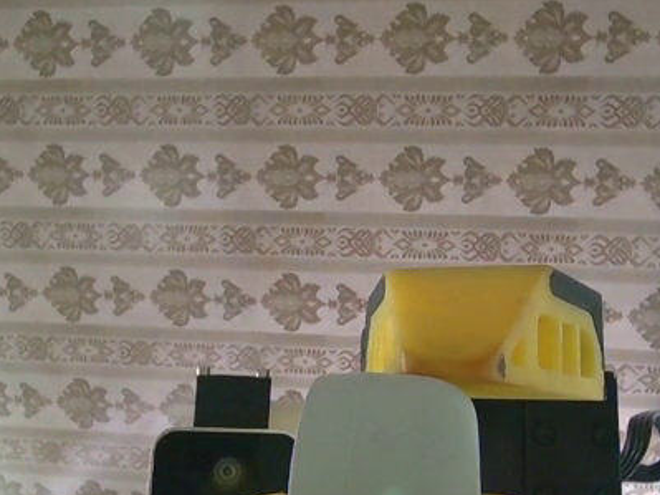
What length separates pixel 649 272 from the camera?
0.66 metres

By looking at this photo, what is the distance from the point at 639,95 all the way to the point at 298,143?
35.2cm

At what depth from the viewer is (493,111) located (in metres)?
0.66

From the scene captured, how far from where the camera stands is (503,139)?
666mm

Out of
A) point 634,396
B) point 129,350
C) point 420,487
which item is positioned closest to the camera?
point 420,487

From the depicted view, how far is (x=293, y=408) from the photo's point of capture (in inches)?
7.85

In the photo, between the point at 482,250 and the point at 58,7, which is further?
the point at 58,7

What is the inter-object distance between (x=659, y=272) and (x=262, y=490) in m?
0.60

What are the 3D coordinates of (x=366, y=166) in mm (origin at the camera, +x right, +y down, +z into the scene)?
(40, -86, 700)

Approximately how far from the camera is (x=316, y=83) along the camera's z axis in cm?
69.6

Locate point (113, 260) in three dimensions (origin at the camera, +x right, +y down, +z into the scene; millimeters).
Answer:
(-254, 17, 777)

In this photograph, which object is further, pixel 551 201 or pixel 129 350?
pixel 129 350

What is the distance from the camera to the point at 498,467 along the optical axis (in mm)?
165

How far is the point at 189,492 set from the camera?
0.17 meters

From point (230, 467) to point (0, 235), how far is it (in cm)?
72.8

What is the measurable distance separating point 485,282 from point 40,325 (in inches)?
31.24

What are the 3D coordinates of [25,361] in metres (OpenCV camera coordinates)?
(-0.381, 0.144, 0.825)

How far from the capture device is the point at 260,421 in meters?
0.19

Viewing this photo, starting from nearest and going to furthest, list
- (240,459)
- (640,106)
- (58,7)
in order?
(240,459)
(640,106)
(58,7)

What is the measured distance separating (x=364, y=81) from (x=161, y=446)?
22.15 inches

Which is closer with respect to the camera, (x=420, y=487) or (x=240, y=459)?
(x=420, y=487)

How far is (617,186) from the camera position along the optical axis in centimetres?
65.0

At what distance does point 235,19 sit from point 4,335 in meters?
0.48
